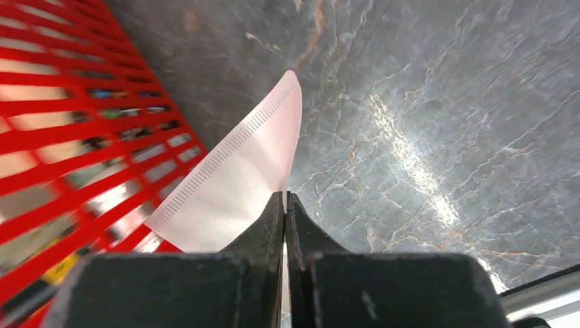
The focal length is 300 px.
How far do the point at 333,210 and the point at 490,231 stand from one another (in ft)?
0.46

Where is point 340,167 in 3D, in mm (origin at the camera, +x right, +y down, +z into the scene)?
(48, 2, 270)

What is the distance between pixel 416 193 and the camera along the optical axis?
0.26 meters

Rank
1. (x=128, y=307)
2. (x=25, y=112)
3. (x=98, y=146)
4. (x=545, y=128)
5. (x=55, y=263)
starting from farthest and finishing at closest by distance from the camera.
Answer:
(x=545, y=128) → (x=98, y=146) → (x=25, y=112) → (x=55, y=263) → (x=128, y=307)

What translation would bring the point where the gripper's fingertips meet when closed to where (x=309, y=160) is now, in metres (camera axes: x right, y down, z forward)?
(0.021, -0.021, 0.124)

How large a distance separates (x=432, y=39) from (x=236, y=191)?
0.19m

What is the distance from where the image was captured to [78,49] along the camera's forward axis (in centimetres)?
18.8

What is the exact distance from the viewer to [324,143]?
0.876ft

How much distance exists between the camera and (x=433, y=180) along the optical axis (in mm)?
258

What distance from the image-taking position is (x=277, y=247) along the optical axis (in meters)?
0.08

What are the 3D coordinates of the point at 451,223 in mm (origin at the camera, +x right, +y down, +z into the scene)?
(147, 53, 265)

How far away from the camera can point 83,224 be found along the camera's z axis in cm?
12.6

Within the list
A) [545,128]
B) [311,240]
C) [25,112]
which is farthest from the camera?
[545,128]

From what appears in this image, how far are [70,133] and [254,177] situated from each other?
0.306ft

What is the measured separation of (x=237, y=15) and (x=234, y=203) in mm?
170

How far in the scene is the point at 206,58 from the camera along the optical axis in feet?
0.87

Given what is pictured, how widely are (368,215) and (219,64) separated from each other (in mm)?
196

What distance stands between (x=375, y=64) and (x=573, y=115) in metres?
0.16

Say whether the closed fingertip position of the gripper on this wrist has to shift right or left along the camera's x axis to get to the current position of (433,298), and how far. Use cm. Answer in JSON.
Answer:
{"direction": "right", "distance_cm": 1.7}

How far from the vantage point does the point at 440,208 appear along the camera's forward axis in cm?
26.3

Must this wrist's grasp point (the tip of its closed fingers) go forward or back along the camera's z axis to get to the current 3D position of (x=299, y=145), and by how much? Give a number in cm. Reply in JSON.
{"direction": "forward", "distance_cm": 12.1}

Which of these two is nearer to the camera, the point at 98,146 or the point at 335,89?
the point at 98,146

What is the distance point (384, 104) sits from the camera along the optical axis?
249mm

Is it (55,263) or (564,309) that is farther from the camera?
(564,309)

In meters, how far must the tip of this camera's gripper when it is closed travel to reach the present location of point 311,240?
0.06

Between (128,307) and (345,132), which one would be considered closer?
(128,307)

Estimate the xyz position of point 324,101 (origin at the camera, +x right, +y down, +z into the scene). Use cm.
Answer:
(3.1, -5.5, 25.7)
